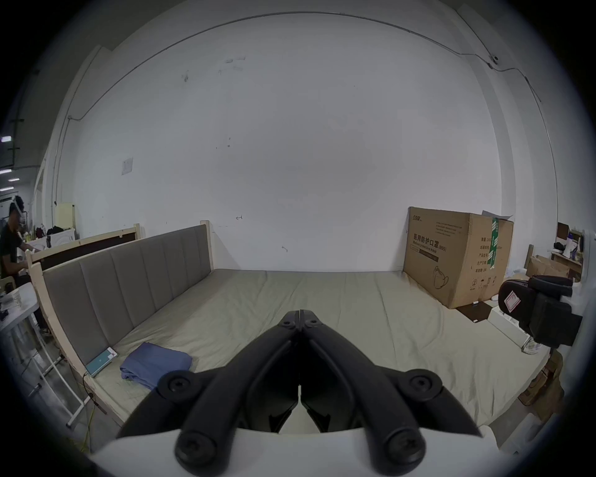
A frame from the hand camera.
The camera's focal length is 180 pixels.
camera depth of point [291, 202]:
119.7cm
nearer the camera, point [394, 171] or point [179, 244]:
point [179, 244]
camera range to point [250, 265]:
129.1cm
point [250, 265] to point [371, 174] straight line:
110.5cm
point [381, 195] camera distance:
114.8cm
point [265, 284] distance to camera:
103.6cm
point [371, 174] z distance from camera:
112.4cm
